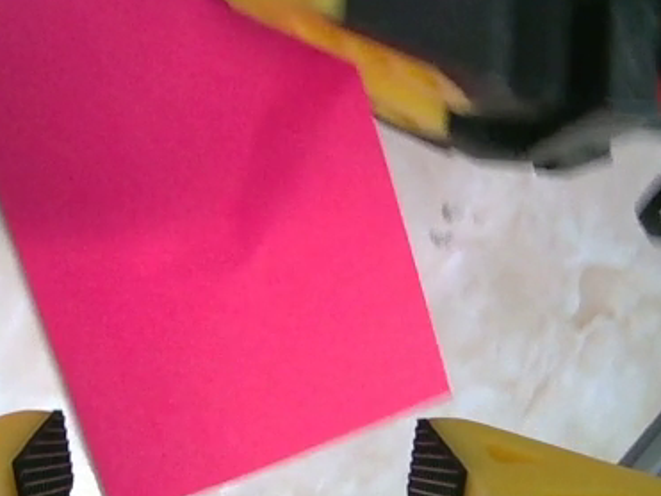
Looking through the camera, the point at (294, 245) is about 7.2 inches away.
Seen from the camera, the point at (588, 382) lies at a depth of 12.9 inches.
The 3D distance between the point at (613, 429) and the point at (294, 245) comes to 8.7 inches.
